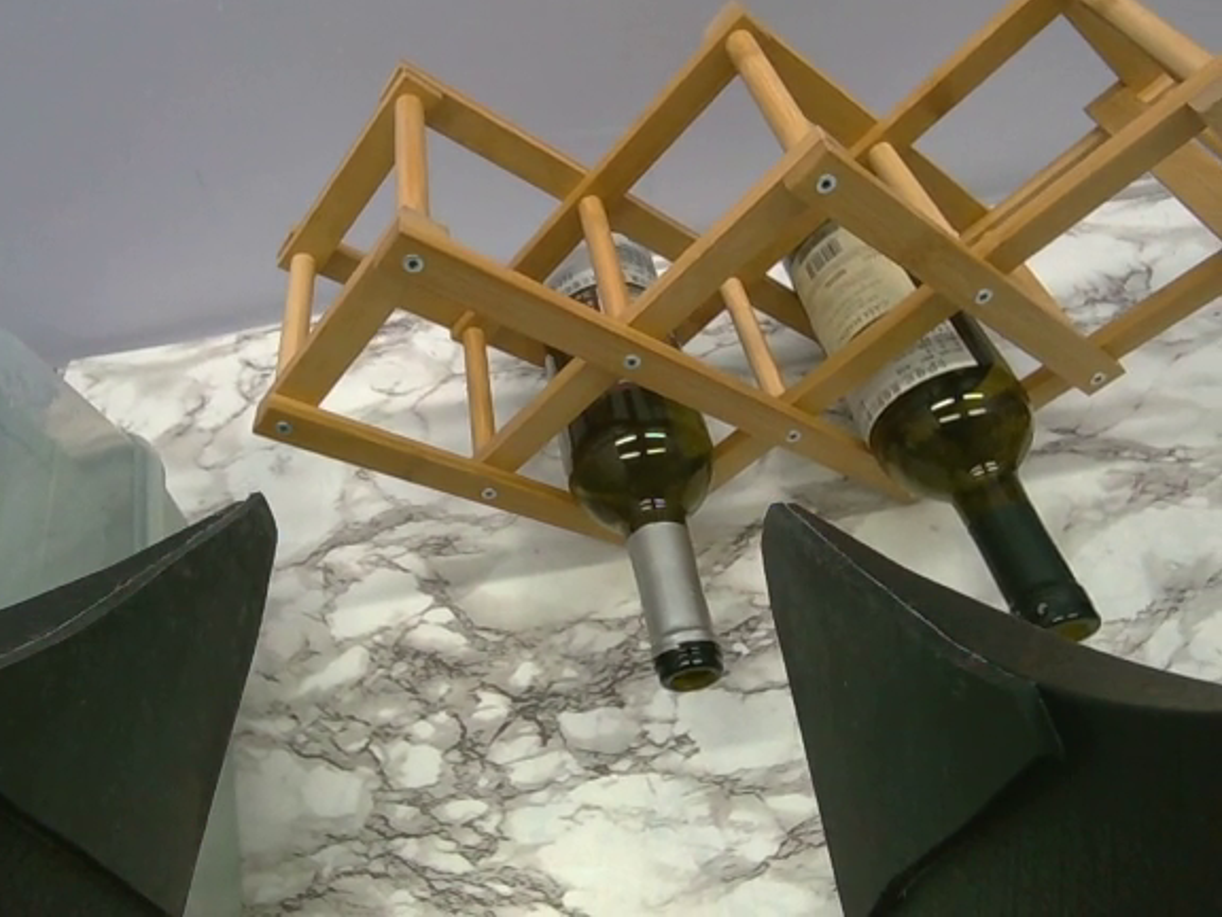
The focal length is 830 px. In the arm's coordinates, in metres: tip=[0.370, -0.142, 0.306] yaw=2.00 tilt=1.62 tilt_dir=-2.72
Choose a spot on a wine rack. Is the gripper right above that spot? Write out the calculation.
Wine rack: at (851, 168)
Going straight down, the gripper lands at: (614, 905)
Gap right in the picture ≈ 0.109 m
Gap up in the picture ≈ 0.176 m
Picture right, in the arm's axes = (cos(yaw), sin(yaw)) = (cos(2.00), sin(2.00)) = (-0.416, 0.909)
Picture up, in the arm's axes = (-sin(yaw), cos(yaw)) = (-0.909, -0.416)
Move = gap right * picture right + gap up * picture up = 0.109 * (-0.416, 0.909) + 0.176 * (-0.909, -0.416) = (-0.205, 0.026) m
Goal = tip + move = (0.370, -0.142) + (-0.205, 0.026) = (0.165, -0.116) m
Distance to move = sqrt((-0.205)^2 + 0.026^2) = 0.207 m
Lined up (within 0.02 m)? 0.207 >= 0.02, so no
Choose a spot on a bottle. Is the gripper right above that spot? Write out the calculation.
Bottle: at (945, 417)
Going straight down, the gripper lands at: (614, 905)
Gap right in the picture ≈ 0.167 m
Gap up in the picture ≈ 0.167 m
Picture right, in the arm's axes = (cos(yaw), sin(yaw)) = (cos(2.00), sin(2.00)) = (-0.416, 0.909)
Picture up, in the arm's axes = (-sin(yaw), cos(yaw)) = (-0.909, -0.416)
Move = gap right * picture right + gap up * picture up = 0.167 * (-0.416, 0.909) + 0.167 * (-0.909, -0.416) = (-0.221, 0.082) m
Goal = tip + move = (0.370, -0.142) + (-0.221, 0.082) = (0.149, -0.060) m
Distance to move = sqrt((-0.221)^2 + 0.082^2) = 0.236 m
Lined up (within 0.02 m)? 0.236 >= 0.02, so no
